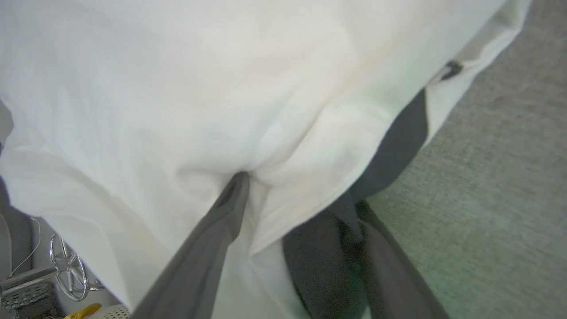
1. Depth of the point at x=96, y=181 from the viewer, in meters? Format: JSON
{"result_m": 0.167}
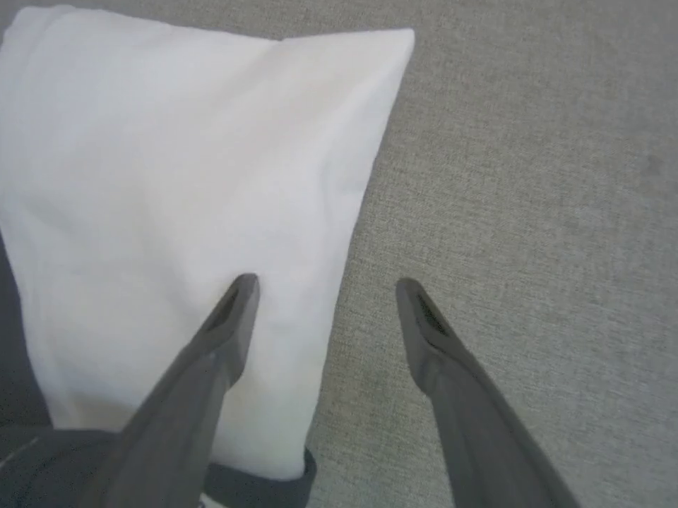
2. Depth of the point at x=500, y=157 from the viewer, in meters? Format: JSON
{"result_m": 0.162}
